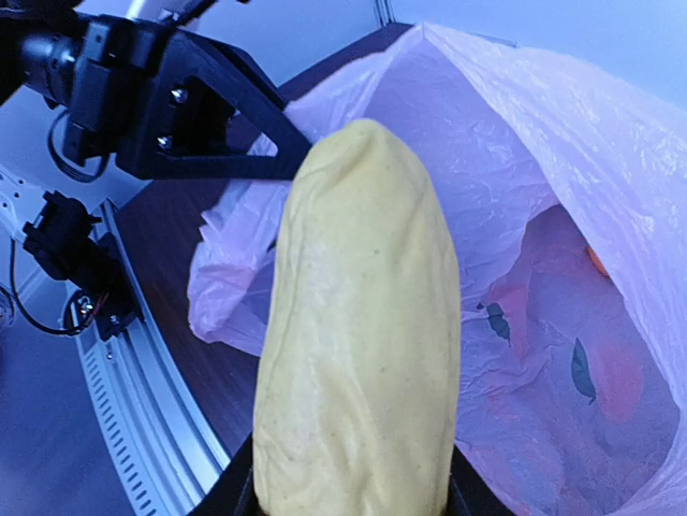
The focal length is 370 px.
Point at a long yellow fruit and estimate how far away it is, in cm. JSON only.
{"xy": [360, 324], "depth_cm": 6.1}
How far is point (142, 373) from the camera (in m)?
0.343
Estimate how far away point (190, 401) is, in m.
0.313
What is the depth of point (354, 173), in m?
0.071
